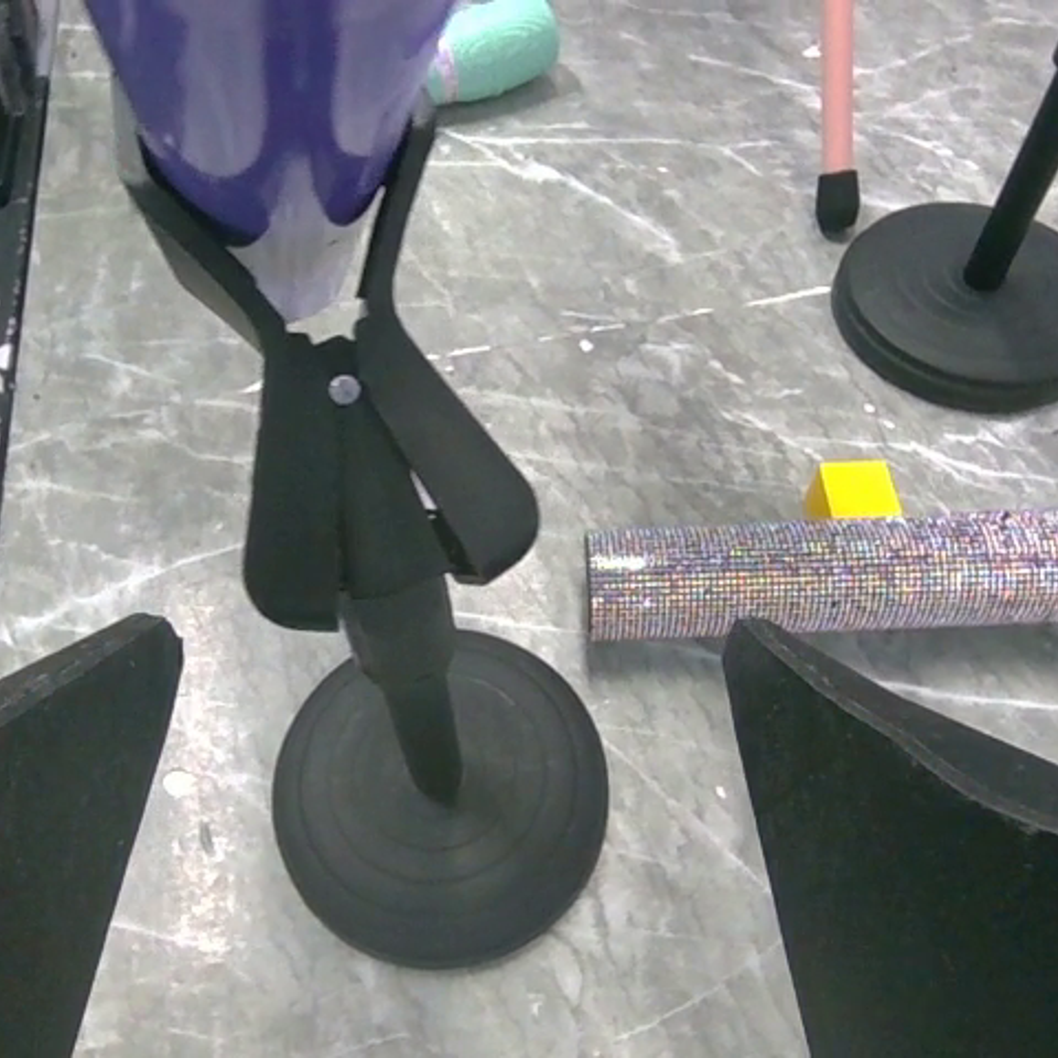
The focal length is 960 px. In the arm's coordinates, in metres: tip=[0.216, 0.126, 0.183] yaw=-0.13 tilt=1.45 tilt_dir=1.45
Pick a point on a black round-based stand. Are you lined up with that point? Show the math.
Black round-based stand: at (439, 827)
Spot straight below the gripper: (496, 895)
Gap right in the picture: about -0.018 m
Gap up in the picture: about 0.021 m
Picture right, in the arm's axes = (cos(yaw), sin(yaw)) = (cos(-0.13), sin(-0.13)) = (0.992, -0.130)
Picture up, in the arm's axes = (-sin(yaw), cos(yaw)) = (0.130, 0.992)
Move = gap right * picture right + gap up * picture up = -0.018 * (0.992, -0.130) + 0.021 * (0.130, 0.992) = (-0.015, 0.023) m
Goal = tip + move = (0.216, 0.126) + (-0.015, 0.023) = (0.201, 0.149) m
Length of the move = sqrt((-0.015)^2 + 0.023^2) = 0.027 m
Lined up (within 0.02 m)? 0.027 >= 0.02, so no
